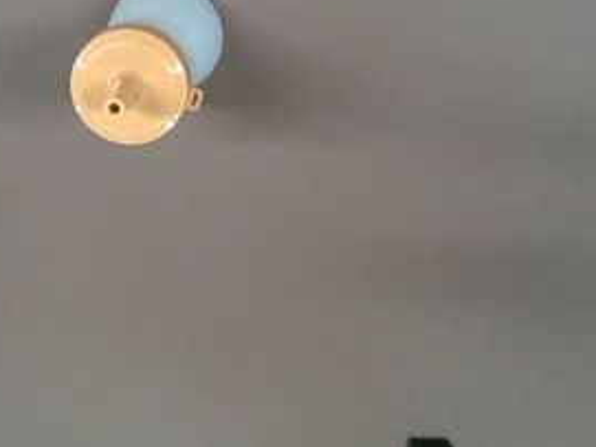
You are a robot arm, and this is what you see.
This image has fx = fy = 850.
### Find the depth of the spot at pixel (590,122). [cm] Digits only.
54.7

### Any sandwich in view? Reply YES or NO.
NO

### Quick check: how far is the spot at pixel (465,397) from the spot at pixel (141,232), in cm? Digits only.
25.1

### Find a sauce bottle. Give the pixel, then the depth in cm.
(144,73), 36.7 cm

